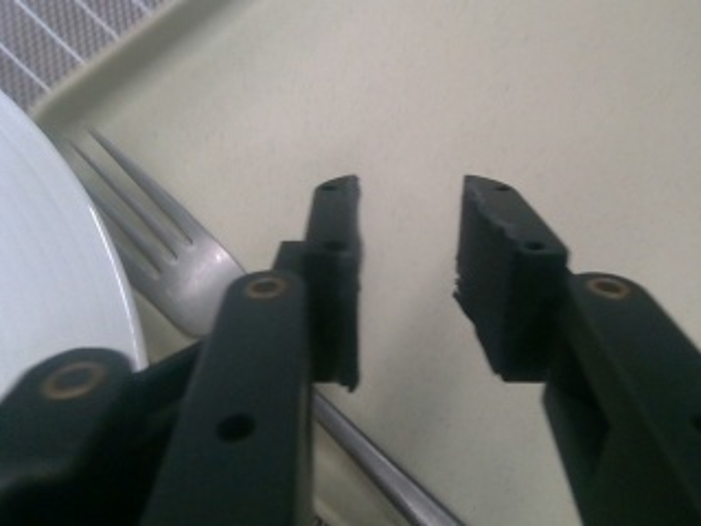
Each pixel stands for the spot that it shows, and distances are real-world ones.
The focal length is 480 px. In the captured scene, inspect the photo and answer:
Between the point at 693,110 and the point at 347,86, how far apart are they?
5.28 inches

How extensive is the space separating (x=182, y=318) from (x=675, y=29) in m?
0.211

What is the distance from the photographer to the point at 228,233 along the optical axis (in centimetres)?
14.3

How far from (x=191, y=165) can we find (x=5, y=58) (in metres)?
0.061

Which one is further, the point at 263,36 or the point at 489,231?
the point at 263,36

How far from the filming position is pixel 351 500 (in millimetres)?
131

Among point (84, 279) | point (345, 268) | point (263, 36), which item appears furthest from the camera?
point (263, 36)

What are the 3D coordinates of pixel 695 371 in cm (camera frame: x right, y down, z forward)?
(4.5, 1.4, 5.9)

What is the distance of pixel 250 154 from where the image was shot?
0.484 feet

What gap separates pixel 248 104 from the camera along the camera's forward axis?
0.493ft

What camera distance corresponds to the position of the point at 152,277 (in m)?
0.135

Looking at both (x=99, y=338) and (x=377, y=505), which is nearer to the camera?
(x=99, y=338)

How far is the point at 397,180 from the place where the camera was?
0.152 metres

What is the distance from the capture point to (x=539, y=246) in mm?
82

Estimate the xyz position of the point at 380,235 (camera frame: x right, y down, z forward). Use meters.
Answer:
(0.009, -0.009, 0.148)

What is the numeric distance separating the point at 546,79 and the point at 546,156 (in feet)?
0.097

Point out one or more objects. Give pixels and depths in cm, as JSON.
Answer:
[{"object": "fork", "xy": [171, 268], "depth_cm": 13.7}]

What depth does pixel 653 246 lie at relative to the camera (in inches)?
6.32
